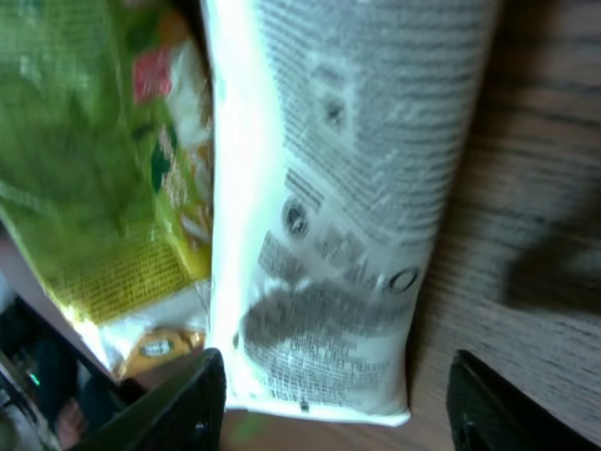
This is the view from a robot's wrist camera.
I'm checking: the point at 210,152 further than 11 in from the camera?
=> no
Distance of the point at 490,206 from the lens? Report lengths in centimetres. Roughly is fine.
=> 9 cm
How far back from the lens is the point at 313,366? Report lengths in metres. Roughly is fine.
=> 0.11 m
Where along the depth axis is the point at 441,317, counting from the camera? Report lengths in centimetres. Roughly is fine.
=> 11 cm
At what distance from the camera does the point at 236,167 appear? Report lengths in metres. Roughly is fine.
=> 0.09 m
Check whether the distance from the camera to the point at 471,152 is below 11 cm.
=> yes
